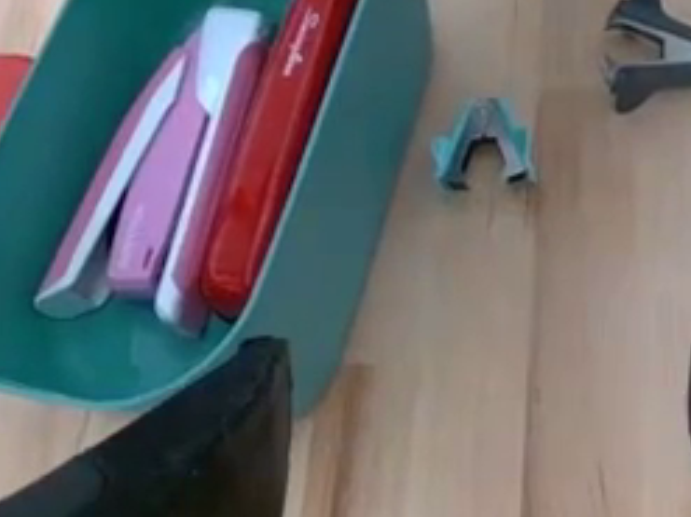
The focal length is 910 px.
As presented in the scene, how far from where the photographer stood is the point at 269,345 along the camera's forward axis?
0.356ft

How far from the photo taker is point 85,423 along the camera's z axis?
0.44 meters

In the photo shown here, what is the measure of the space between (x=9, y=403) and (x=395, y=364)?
0.636 feet

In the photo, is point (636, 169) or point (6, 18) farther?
point (6, 18)

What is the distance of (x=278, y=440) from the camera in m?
0.10

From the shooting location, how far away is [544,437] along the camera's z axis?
365mm

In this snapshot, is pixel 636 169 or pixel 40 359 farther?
pixel 40 359

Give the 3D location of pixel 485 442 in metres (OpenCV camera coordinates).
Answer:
(0.058, 0.076, 0.372)

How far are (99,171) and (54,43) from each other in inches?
2.54

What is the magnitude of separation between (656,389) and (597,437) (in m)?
0.03

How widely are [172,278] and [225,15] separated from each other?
0.476ft

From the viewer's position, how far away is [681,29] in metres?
0.41

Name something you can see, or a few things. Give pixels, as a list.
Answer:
- red stapler (283, 138)

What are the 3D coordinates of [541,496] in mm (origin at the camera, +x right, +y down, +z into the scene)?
(78, 94, 356)

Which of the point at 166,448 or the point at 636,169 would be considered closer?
the point at 166,448

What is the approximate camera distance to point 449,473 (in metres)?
0.37

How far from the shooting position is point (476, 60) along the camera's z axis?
0.45 metres

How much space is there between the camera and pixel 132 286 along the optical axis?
1.401ft
